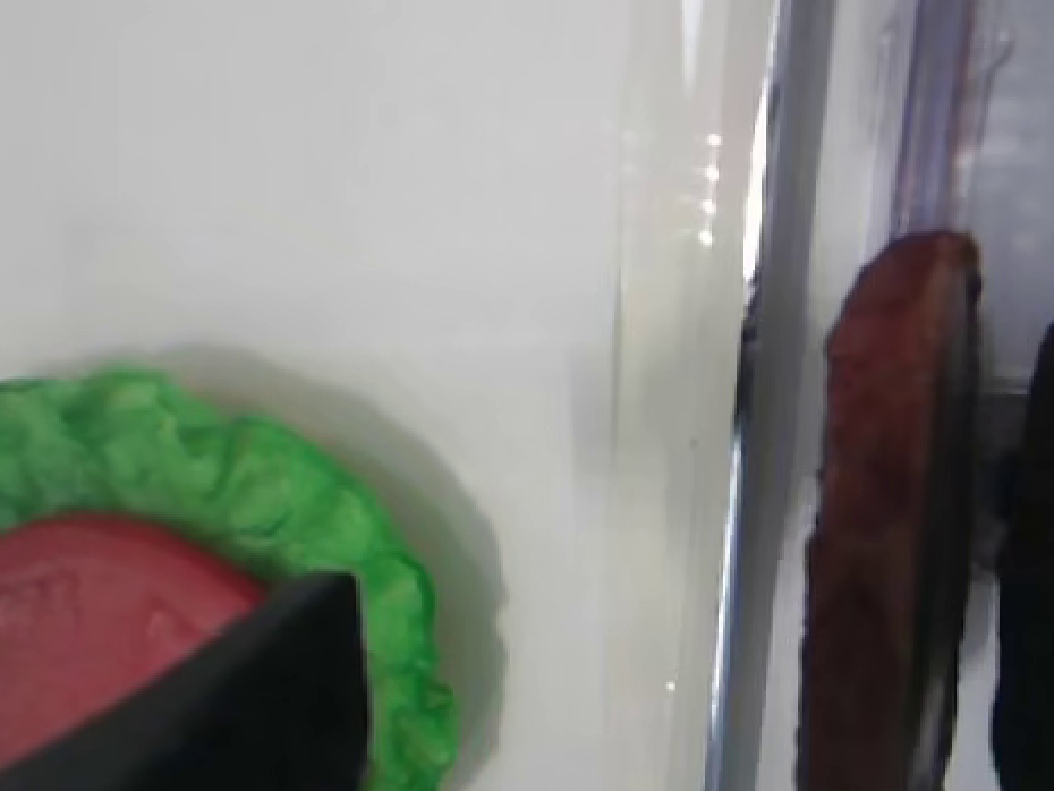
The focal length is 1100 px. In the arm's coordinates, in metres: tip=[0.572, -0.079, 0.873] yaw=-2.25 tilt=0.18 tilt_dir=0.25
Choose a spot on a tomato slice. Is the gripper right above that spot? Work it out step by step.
Tomato slice: pixel (73, 608)
Going straight down, the gripper lands at: (743, 430)
Offset right in the image ≈ -0.114 m
Offset up in the image ≈ -0.028 m
Image right, in the arm's axes = (cos(yaw), sin(yaw)) = (cos(-2.25), sin(-2.25)) = (-0.628, -0.778)
Image up, in the arm's axes = (-sin(yaw), cos(yaw)) = (0.778, -0.628)
Move = offset right * image right + offset up * image up = -0.114 * (-0.628, -0.778) + (-0.028) * (0.778, -0.628) = (0.050, 0.106) m
New position = tip + move = (0.572, -0.079) + (0.050, 0.106) = (0.622, 0.027) m
Length of the move = sqrt(0.050^2 + 0.106^2) = 0.117 m
Lined up (within 0.02 m)? 0.117 >= 0.02, so no
